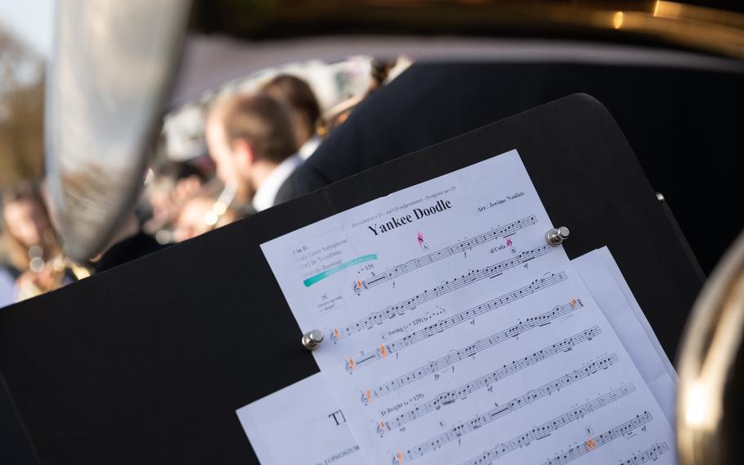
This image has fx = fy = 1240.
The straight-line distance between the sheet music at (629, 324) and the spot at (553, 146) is 152 mm.
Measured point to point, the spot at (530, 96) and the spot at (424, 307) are 371 mm apart.
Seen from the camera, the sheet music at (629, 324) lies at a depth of 948 mm.
